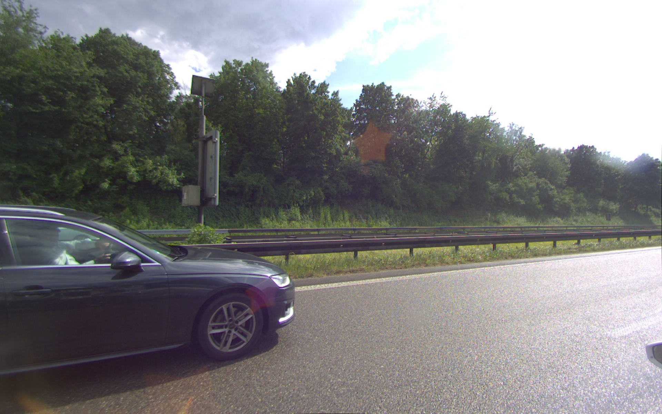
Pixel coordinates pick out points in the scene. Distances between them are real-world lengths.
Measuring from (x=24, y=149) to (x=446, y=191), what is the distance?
149 ft

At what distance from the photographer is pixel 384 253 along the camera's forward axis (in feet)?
31.0

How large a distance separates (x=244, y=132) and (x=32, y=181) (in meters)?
18.4

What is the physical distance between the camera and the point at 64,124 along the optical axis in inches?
1320

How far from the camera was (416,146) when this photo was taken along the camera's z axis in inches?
2163

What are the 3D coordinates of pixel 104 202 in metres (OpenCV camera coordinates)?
(-18.47, -0.55, 27.44)

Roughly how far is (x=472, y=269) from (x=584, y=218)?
71335 millimetres

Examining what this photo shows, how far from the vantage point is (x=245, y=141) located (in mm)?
43039

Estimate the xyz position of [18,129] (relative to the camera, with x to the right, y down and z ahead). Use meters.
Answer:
(-25.26, -6.19, 27.25)

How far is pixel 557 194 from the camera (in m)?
65.6

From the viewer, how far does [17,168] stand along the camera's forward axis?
26.2 m

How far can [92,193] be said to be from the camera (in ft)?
93.6

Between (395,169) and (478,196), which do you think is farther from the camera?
(478,196)

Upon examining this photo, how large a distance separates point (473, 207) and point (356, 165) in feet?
72.6

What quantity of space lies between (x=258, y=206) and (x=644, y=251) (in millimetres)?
28881

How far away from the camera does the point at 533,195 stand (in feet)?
190

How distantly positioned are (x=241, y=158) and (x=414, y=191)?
2412 cm

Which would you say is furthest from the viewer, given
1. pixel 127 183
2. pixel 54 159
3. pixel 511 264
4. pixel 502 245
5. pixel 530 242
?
pixel 127 183

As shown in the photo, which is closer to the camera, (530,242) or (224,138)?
(530,242)

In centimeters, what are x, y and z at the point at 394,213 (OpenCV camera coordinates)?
(755, 43, 4228)

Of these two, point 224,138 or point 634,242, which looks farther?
point 224,138

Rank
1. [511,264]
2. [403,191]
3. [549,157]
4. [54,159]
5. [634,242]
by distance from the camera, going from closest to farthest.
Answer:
1. [511,264]
2. [634,242]
3. [54,159]
4. [403,191]
5. [549,157]

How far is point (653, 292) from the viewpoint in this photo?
21.6 feet
